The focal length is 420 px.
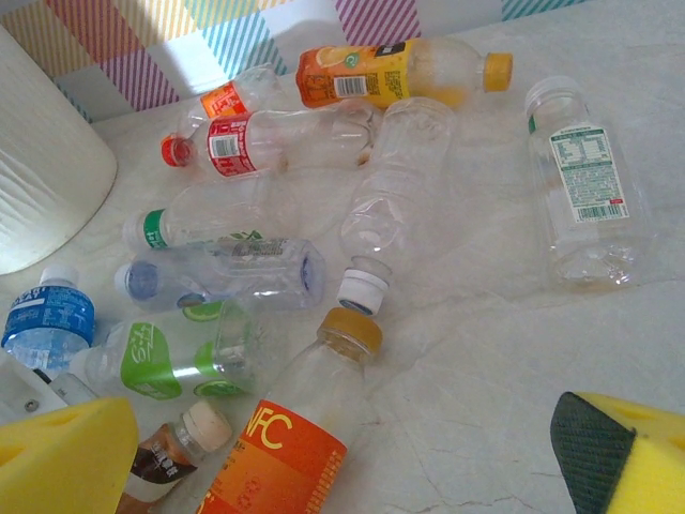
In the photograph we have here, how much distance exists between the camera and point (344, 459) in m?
0.256

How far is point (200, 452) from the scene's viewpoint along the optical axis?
27.2 cm

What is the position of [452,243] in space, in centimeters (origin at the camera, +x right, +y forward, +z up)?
(8.6, 31.6, 1.1)

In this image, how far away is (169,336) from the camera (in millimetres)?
280

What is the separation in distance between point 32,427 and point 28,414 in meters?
0.166

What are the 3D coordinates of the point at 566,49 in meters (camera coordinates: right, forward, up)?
(0.216, 0.392, 0.196)

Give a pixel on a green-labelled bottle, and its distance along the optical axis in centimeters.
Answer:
(177,359), 27.1 centimeters

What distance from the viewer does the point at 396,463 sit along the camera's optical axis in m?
0.245

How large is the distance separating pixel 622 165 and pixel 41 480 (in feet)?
0.944

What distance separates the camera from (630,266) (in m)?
0.247

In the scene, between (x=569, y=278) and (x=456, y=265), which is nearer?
(x=569, y=278)

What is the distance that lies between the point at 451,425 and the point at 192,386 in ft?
0.540

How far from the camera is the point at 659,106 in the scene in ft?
1.054

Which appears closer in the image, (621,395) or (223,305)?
(621,395)

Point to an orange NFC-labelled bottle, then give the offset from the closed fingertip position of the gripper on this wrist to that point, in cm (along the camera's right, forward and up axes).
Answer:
[280,444], offset (-3.0, 12.1, -6.0)

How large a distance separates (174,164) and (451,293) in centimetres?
33.2

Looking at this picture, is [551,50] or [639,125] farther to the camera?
[551,50]

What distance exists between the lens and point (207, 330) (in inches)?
10.77

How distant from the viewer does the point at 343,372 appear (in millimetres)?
262
